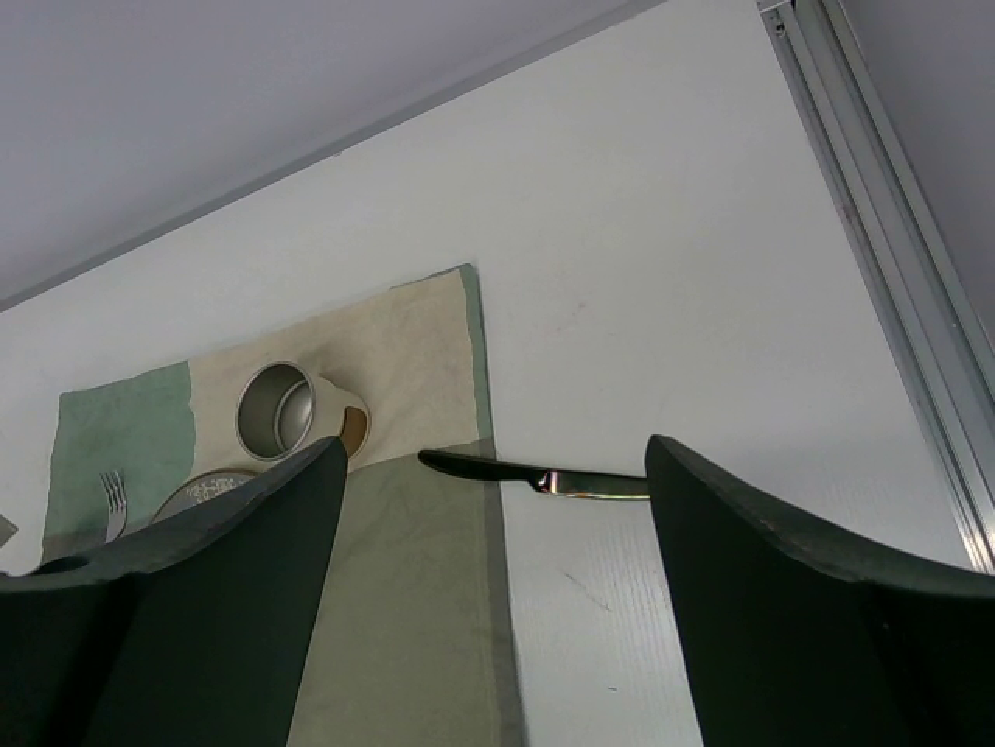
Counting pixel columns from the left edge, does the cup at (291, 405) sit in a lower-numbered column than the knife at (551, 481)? yes
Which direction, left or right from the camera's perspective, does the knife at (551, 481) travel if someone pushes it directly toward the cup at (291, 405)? left
